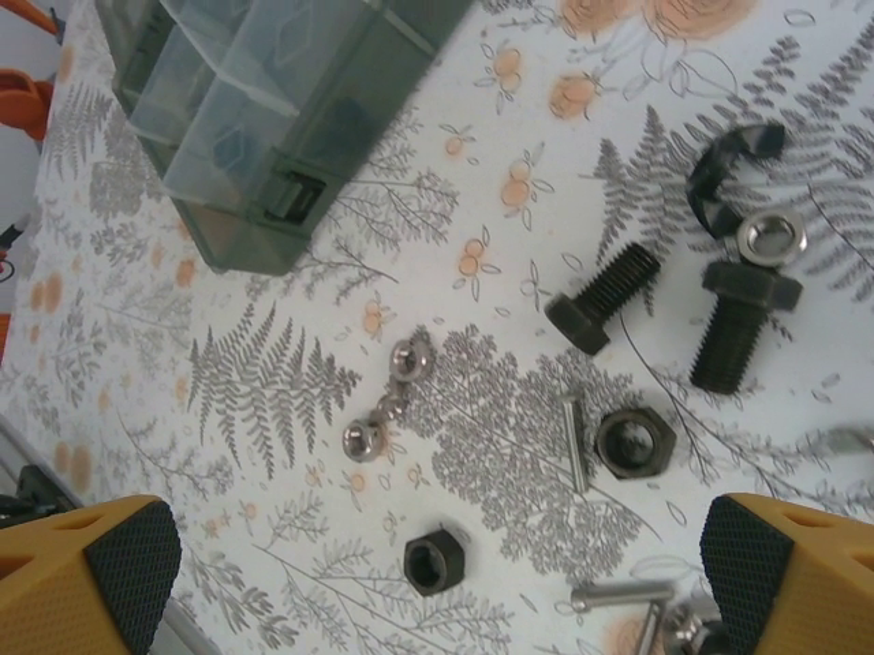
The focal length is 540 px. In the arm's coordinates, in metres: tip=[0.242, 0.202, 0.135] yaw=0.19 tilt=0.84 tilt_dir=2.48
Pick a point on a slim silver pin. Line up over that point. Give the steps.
Slim silver pin: at (574, 437)
Going straight down, the gripper lands at: (632, 463)
Gap right in the picture: about -0.023 m
Gap up in the picture: about 0.007 m
Picture right, in the arm's axes = (cos(yaw), sin(yaw)) = (cos(0.19), sin(0.19)) = (0.982, 0.189)
Picture up, in the arm's axes = (-sin(yaw), cos(yaw)) = (-0.189, 0.982)
Move = gap right * picture right + gap up * picture up = -0.023 * (0.982, 0.189) + 0.007 * (-0.189, 0.982) = (-0.024, 0.003) m
Target = tip + move = (0.242, 0.202) + (-0.024, 0.003) = (0.218, 0.205) m
Length of the move = sqrt((-0.024)^2 + 0.003^2) = 0.024 m
Already lined up (within 0.02 m)? 0.024 >= 0.02, so no
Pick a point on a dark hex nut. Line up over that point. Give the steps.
Dark hex nut: at (635, 444)
Going straight down, the gripper lands at: (632, 463)
Gap right in the picture: about -0.002 m
Gap up in the picture: about 0.005 m
Picture right, in the arm's axes = (cos(yaw), sin(yaw)) = (cos(0.19), sin(0.19)) = (0.982, 0.189)
Picture up, in the arm's axes = (-sin(yaw), cos(yaw)) = (-0.189, 0.982)
Move = gap right * picture right + gap up * picture up = -0.002 * (0.982, 0.189) + 0.005 * (-0.189, 0.982) = (-0.003, 0.005) m
Target = tip + move = (0.242, 0.202) + (-0.003, 0.005) = (0.239, 0.207) m
Length of the move = sqrt((-0.003)^2 + 0.005^2) = 0.006 m
Already lined up (within 0.02 m)? 0.006 < 0.02, so yes
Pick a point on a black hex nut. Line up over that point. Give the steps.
Black hex nut: at (436, 558)
Going straight down, the gripper lands at: (632, 463)
Gap right in the picture: about -0.091 m
Gap up in the picture: about -0.048 m
Picture right, in the arm's axes = (cos(yaw), sin(yaw)) = (cos(0.19), sin(0.19)) = (0.982, 0.189)
Picture up, in the arm's axes = (-sin(yaw), cos(yaw)) = (-0.189, 0.982)
Move = gap right * picture right + gap up * picture up = -0.091 * (0.982, 0.189) + (-0.048) * (-0.189, 0.982) = (-0.080, -0.064) m
Target = tip + move = (0.242, 0.202) + (-0.080, -0.064) = (0.162, 0.138) m
Length of the move = sqrt((-0.080)^2 + (-0.064)^2) = 0.102 m
Already lined up (within 0.02 m)? 0.102 >= 0.02, so no
